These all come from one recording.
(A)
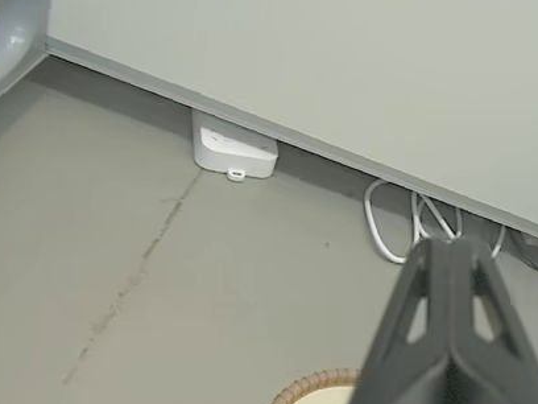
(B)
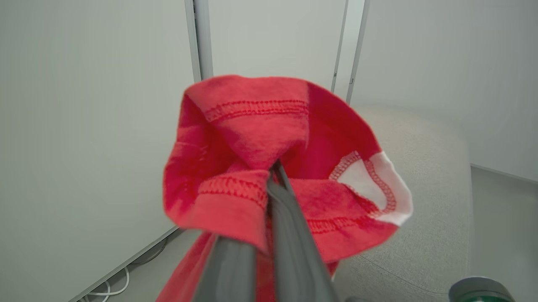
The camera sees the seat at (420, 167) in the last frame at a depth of 22.9 inches.
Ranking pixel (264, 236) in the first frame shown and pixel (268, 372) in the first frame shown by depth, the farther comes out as pixel (264, 236) in the first frame shown.
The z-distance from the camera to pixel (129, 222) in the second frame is 23.2 inches.
